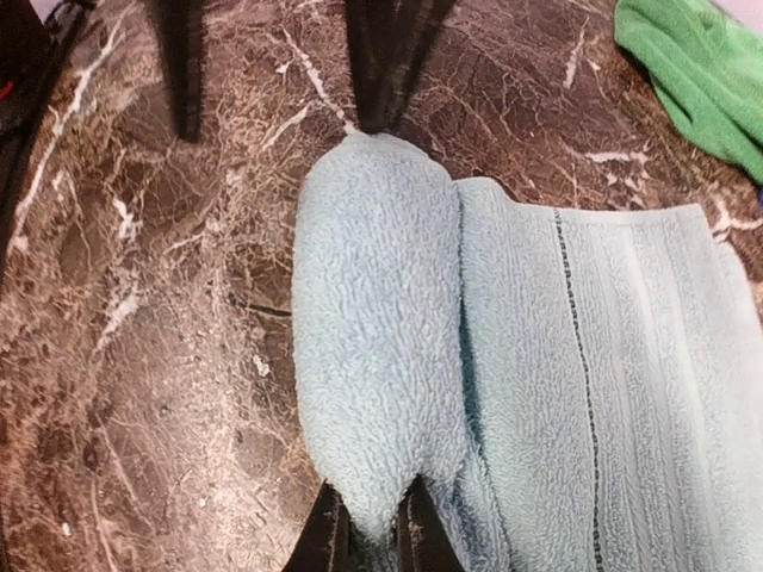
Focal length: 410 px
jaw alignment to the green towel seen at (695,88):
17.9 cm right; 11.8 cm up
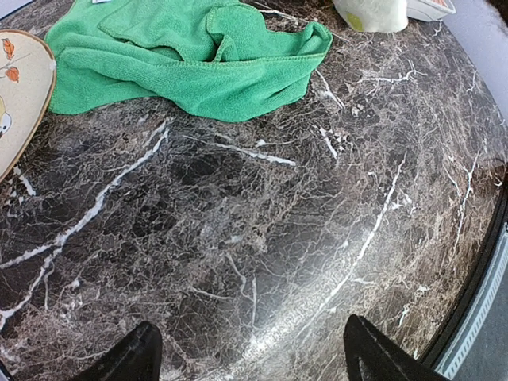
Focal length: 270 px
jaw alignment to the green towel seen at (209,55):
4.1 cm left; 10.9 cm up
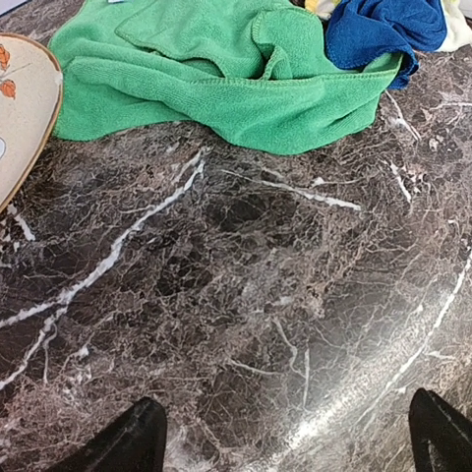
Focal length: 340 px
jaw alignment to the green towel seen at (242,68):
3.2 cm left; 10.9 cm up
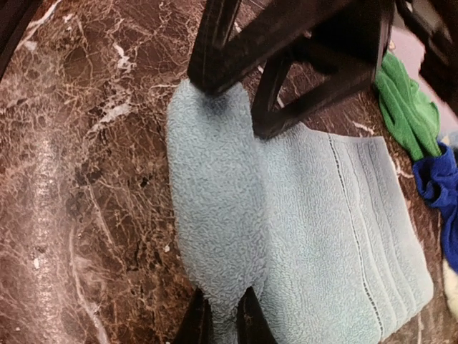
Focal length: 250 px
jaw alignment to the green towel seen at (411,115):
23.2 cm right; 5.0 cm up
